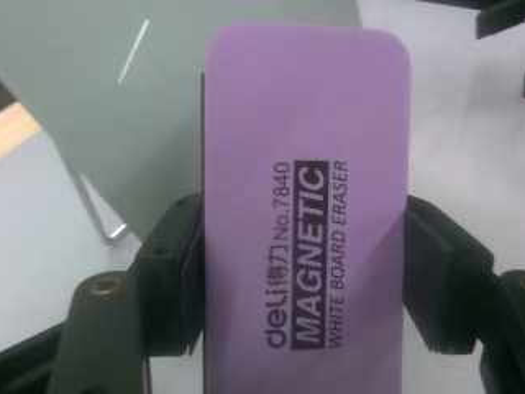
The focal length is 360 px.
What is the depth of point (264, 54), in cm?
7.5
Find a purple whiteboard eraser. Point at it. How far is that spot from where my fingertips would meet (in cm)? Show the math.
Where the fingertips would meet: at (294, 220), depth ≈ 11.4 cm
Purple whiteboard eraser: at (305, 87), depth ≈ 7.6 cm
Forward = object depth - fingertip depth = 7.6 - 11.4 = -3.8 cm
Right of the fingertips ≈ -0.1 cm
Down from the fingertips ≈ -3.1 cm
Total distance = √(forward² + right² + down²) = √((-3.8)² + (-0.1)² + (-3.1)²) = 4.9 cm
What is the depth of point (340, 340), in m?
0.080
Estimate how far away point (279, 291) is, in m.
0.077
